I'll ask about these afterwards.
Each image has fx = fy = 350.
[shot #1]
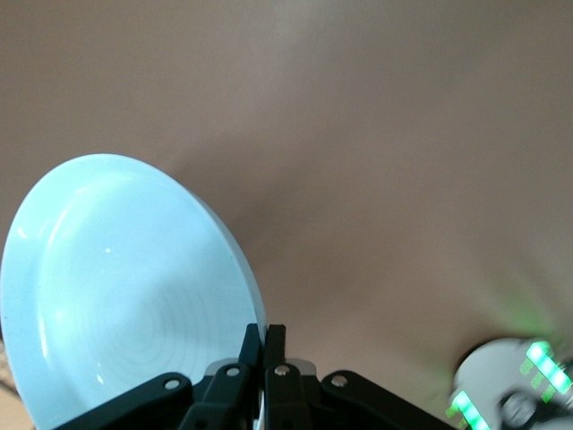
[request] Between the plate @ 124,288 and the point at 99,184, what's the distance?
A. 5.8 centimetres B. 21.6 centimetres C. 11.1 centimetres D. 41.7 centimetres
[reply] A
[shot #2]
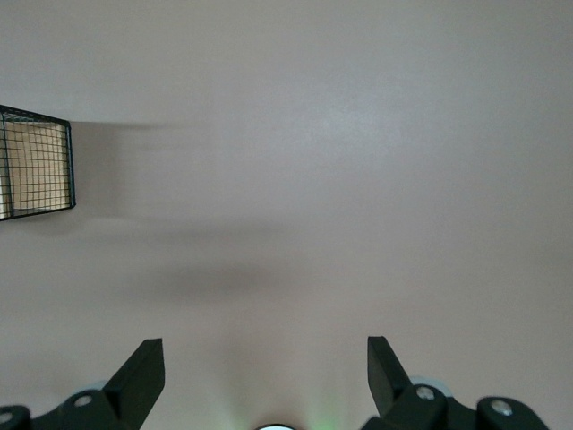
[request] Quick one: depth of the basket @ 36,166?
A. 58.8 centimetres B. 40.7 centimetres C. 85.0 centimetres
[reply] A
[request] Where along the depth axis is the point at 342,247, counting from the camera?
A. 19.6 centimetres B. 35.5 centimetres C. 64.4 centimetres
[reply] C
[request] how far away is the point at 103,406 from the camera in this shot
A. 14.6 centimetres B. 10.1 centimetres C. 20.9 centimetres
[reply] B
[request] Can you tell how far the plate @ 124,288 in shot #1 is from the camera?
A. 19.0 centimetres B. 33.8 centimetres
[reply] A
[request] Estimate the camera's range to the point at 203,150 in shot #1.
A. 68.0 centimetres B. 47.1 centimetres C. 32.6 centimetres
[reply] B
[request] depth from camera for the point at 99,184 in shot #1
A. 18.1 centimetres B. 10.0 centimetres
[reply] A
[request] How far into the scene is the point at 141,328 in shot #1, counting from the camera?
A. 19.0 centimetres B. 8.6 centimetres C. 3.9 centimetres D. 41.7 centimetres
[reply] A
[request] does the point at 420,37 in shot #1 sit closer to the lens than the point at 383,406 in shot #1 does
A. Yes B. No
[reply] B
